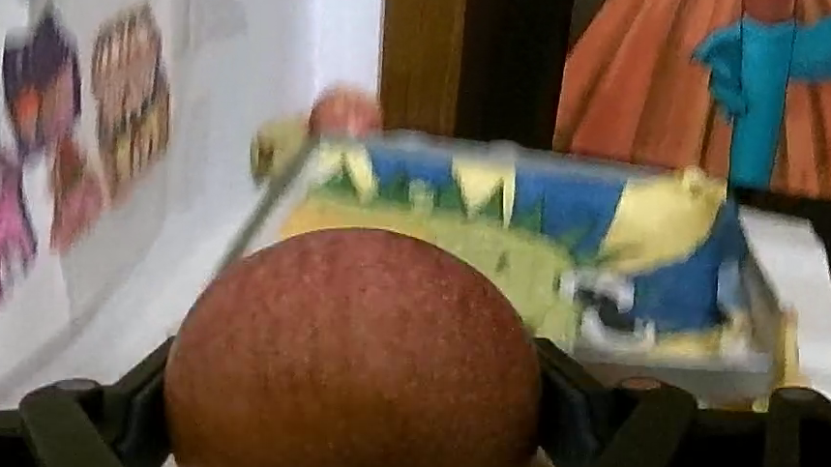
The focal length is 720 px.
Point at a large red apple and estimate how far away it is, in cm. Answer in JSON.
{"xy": [353, 381], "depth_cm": 10.2}
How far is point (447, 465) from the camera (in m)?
0.102
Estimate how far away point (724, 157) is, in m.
0.852
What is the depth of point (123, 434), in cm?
10.2
